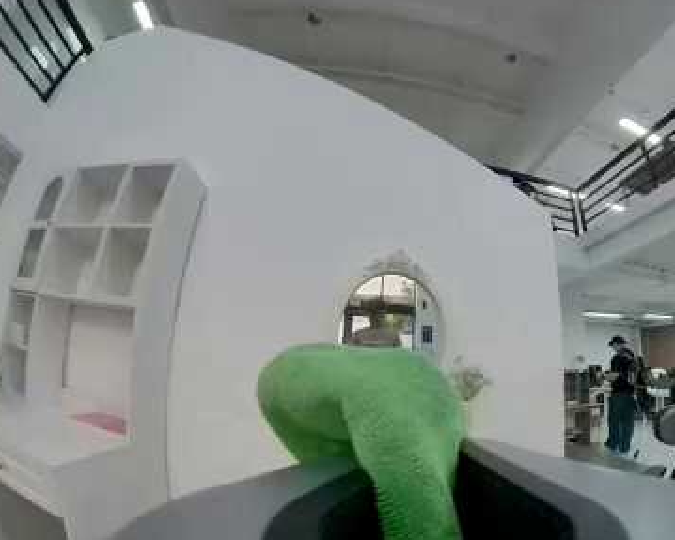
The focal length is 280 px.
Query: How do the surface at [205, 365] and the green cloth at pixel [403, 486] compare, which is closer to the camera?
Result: the green cloth at pixel [403, 486]
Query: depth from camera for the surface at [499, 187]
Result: around 1.47 metres
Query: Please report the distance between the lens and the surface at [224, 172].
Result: around 1.55 metres
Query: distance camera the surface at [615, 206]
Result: around 2.55 metres
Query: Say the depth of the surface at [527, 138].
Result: around 4.57 metres
